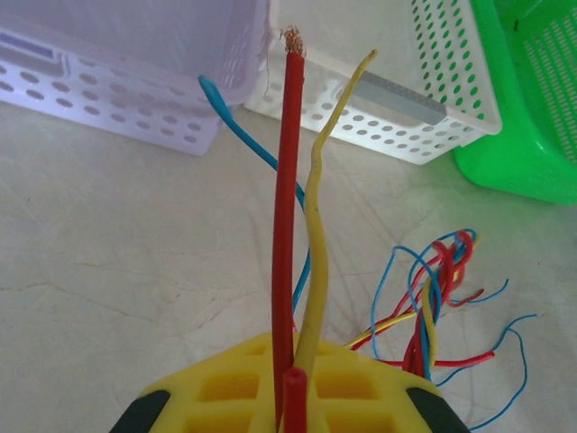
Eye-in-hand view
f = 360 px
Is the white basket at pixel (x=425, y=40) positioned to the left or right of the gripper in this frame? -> right
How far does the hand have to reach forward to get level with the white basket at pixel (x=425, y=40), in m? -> 0.372
